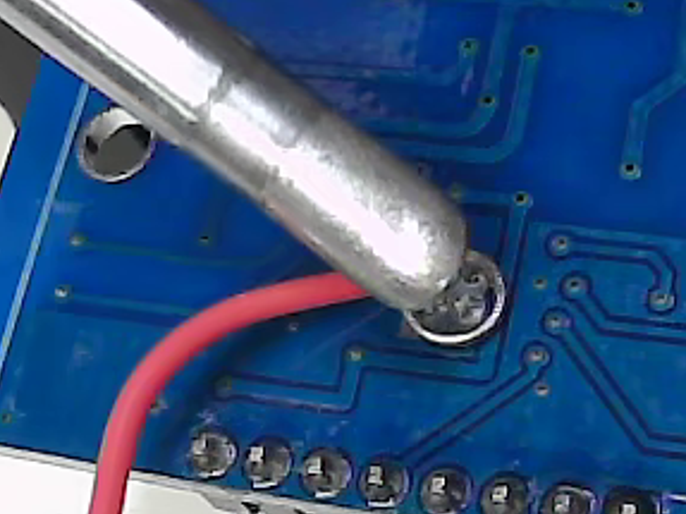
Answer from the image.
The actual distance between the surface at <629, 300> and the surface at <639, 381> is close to 0.3 inches.
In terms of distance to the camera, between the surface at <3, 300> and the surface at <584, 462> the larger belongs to the surface at <3, 300>.
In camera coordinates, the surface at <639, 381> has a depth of 5.1 inches.
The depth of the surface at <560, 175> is 5.4 inches.
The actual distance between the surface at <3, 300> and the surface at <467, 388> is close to 1.7 inches.
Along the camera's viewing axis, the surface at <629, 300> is 5.2 inches out.
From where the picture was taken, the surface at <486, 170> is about 5.5 inches away.
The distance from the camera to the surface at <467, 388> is 5.2 inches.
